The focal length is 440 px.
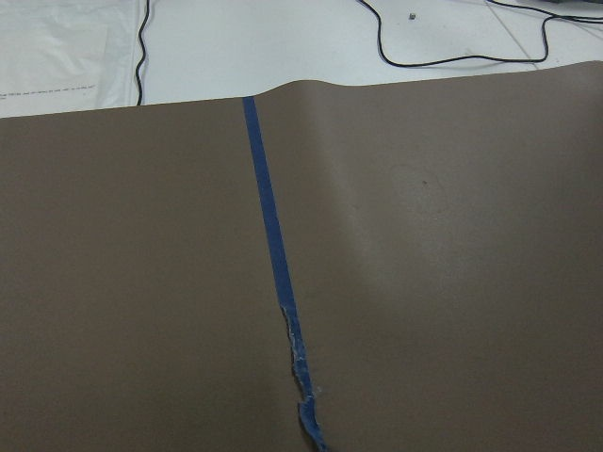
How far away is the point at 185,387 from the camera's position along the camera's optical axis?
0.244 meters

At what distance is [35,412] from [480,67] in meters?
0.619

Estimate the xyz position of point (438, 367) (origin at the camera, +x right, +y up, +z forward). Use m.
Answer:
(0.080, -0.081, 0.256)

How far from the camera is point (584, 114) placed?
387mm

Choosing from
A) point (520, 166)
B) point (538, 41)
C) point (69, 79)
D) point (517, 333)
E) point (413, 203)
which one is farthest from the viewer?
point (538, 41)

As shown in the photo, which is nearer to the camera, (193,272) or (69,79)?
(193,272)

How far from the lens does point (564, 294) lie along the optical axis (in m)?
0.285

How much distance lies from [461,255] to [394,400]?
0.111m

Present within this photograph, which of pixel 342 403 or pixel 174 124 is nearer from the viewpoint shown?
pixel 342 403

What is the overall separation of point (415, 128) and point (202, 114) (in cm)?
17.9

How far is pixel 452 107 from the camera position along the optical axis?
38.4 cm

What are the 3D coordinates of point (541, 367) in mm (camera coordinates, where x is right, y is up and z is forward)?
(141, -82, 257)

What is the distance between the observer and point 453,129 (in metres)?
0.369

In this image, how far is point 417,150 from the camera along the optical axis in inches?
13.92

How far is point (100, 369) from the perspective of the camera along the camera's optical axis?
24.7 centimetres

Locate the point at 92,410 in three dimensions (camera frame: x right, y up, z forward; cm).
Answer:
(-11.3, -9.8, 23.5)

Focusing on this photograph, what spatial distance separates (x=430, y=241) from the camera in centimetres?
30.5

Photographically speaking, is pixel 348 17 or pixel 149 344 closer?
pixel 149 344

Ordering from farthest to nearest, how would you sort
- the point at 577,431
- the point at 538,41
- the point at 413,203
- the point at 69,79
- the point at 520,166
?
the point at 538,41
the point at 69,79
the point at 520,166
the point at 413,203
the point at 577,431

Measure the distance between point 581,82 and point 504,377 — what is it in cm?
31.1

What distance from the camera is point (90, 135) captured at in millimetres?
348

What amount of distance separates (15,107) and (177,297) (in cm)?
39.2

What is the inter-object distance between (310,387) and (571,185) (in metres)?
0.255
